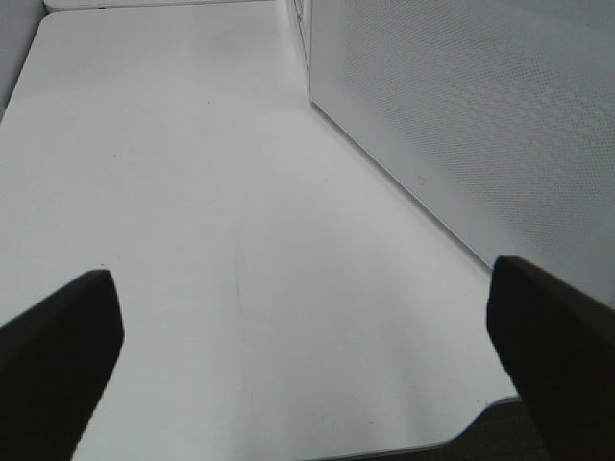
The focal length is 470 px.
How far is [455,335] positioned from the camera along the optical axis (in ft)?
1.219

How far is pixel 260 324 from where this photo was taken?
377 millimetres

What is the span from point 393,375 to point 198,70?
0.433 meters

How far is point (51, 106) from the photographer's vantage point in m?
0.551

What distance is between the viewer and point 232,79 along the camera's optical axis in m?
0.587

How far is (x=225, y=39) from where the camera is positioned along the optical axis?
643 millimetres

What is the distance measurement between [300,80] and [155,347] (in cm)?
36.2

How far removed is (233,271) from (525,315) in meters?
0.324

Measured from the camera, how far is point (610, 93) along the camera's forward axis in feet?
0.842

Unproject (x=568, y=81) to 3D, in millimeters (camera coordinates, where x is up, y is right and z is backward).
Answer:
(74, 150, -274)

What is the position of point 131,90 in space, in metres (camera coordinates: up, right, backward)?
(0.142, -0.209, -0.571)

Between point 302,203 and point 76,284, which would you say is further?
point 302,203

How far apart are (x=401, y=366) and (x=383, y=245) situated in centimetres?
11.1

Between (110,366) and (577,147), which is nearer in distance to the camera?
(110,366)

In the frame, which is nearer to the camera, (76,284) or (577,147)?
(76,284)

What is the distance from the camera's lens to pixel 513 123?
0.319 meters

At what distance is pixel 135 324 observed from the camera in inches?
14.87

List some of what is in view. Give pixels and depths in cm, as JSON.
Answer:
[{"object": "white table", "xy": [192, 191], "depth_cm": 46.8}]
